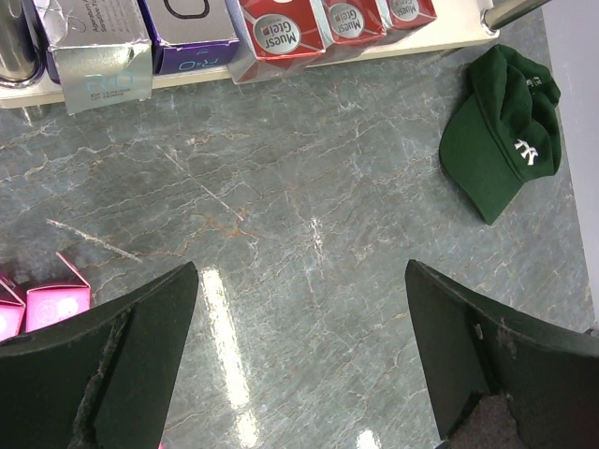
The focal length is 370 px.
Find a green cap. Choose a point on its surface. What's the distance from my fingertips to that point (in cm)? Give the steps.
Where the fingertips would meet: pixel (300, 272), depth ≈ 14.9 cm
Green cap: pixel (500, 142), depth ≈ 44.9 cm
Forward = object depth − fingertip depth = 44.9 − 14.9 = 30.0 cm
Right of the fingertips ≈ 24.3 cm
Down from the fingertips ≈ -12.2 cm
Total distance = √(forward² + right² + down²) = √(30.0² + 24.3² + (-12.2)²) = 40.5 cm
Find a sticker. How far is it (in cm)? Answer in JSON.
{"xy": [346, 19], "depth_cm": 26.6}
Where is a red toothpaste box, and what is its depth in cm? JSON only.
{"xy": [284, 35], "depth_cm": 23.6}
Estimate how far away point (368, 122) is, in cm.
40.4
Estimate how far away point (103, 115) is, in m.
0.271
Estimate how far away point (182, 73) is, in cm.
23.4
